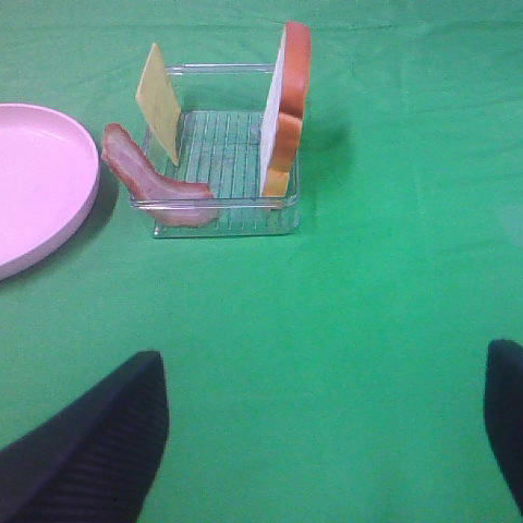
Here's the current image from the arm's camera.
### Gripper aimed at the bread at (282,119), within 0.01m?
No

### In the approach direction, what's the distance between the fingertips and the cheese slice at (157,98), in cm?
Approximately 41.5cm

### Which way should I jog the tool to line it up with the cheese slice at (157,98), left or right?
Left

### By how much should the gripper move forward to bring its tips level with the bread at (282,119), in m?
Approximately 0.317m

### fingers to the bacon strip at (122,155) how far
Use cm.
Approximately 34.9cm

